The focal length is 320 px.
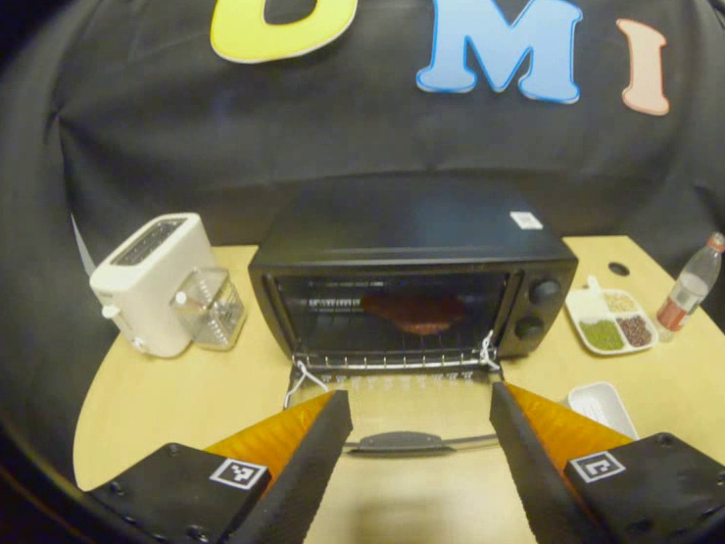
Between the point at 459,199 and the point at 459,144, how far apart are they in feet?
0.721

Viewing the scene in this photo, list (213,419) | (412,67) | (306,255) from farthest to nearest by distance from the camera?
(412,67), (213,419), (306,255)

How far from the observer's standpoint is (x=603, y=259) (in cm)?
54.5

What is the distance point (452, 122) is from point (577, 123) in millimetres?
287

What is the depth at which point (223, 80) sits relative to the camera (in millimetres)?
449

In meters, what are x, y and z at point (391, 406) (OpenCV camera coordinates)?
(0.030, 0.190, 0.357)

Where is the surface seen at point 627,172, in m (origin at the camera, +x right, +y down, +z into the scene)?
(0.636, -0.272, 0.520)

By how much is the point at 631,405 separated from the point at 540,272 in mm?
277

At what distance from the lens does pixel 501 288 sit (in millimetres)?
327

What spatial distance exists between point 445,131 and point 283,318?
462mm

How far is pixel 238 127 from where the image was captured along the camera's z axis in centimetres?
51.5

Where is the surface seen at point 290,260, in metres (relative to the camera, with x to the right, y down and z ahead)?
(-0.070, -0.012, 0.297)

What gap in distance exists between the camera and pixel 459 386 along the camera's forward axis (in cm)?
37.1

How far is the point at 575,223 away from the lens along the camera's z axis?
624 mm

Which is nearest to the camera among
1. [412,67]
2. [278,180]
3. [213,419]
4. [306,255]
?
[306,255]

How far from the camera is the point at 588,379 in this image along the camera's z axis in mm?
334

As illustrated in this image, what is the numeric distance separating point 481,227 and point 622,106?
1.920 ft

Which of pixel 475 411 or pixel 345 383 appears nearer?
pixel 475 411

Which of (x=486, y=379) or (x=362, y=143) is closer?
(x=486, y=379)

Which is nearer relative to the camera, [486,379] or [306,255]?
[306,255]

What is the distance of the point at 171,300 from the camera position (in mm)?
392

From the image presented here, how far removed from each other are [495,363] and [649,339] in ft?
0.934

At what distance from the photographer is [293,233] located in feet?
1.125
